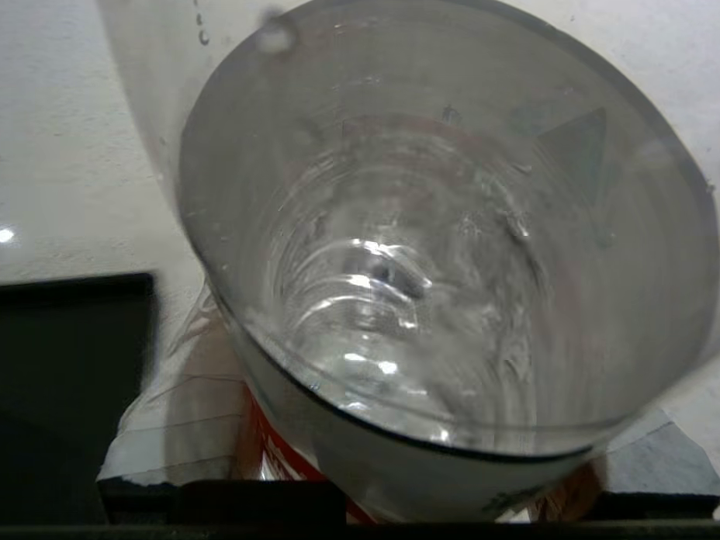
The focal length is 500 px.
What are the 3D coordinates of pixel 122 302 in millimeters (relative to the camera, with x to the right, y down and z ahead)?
(-112, 15, 231)

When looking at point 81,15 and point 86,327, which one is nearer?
point 86,327

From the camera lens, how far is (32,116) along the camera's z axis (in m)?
0.30

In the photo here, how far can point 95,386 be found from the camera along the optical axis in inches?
8.32

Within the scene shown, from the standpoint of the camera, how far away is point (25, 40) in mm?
343

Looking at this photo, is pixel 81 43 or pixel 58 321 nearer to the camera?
pixel 58 321

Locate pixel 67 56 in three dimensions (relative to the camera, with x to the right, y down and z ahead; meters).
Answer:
(-0.203, -0.149, 0.334)

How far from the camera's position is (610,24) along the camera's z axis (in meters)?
0.34

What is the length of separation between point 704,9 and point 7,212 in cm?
46.8

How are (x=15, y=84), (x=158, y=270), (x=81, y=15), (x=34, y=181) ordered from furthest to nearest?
1. (x=81, y=15)
2. (x=15, y=84)
3. (x=34, y=181)
4. (x=158, y=270)

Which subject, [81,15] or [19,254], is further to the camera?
[81,15]

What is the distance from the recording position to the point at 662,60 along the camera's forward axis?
32.5 centimetres

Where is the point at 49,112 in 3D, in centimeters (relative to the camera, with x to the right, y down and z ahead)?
(-19.7, -10.0, 30.6)

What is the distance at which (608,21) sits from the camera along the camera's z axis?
13.64 inches

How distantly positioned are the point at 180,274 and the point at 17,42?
0.25 metres

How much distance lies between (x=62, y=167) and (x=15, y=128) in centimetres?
5.3

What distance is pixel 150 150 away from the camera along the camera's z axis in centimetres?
28.5

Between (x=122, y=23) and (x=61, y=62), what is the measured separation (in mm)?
52

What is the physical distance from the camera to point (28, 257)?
0.25 metres

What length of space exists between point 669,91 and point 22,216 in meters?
0.39

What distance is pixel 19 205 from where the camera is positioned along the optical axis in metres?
0.27

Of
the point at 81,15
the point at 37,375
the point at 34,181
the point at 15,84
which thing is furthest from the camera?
the point at 81,15

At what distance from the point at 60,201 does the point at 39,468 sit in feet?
0.48
